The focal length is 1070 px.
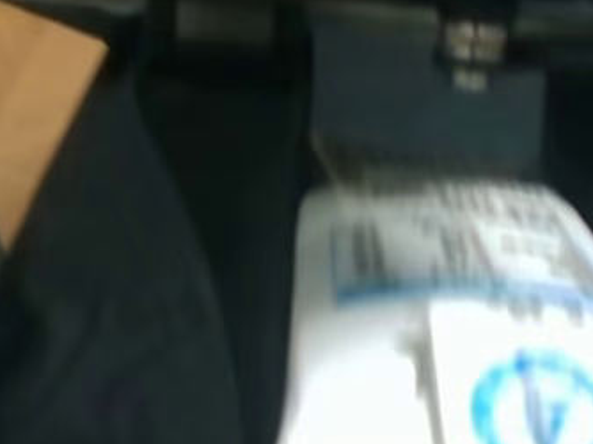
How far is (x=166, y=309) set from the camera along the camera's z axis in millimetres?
458

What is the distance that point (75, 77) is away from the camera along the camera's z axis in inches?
19.20

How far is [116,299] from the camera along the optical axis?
45.6 cm

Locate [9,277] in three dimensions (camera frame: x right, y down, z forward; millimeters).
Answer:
(-119, 23, 450)

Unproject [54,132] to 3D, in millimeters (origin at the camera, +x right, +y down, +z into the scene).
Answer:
(-108, -40, 484)

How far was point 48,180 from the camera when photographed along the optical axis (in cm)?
47.1

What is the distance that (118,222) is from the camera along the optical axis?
47.0 cm

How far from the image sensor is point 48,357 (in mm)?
440

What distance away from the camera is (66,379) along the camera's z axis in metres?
0.44

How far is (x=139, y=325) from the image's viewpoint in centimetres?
45.3

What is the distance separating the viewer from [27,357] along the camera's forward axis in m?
0.44

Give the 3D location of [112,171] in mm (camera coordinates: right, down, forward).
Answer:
(-81, -22, 479)

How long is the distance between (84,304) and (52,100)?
9.9 cm
